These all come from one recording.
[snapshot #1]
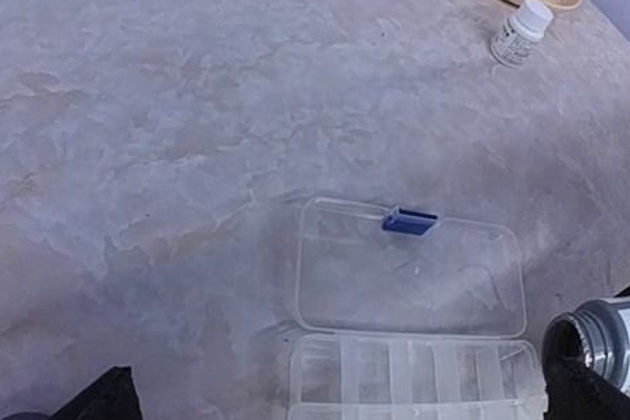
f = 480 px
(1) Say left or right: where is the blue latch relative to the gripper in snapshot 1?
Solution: right
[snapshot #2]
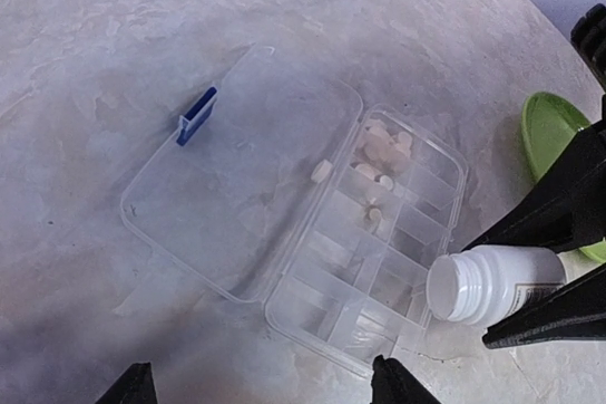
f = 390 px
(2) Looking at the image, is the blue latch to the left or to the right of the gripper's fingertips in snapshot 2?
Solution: left
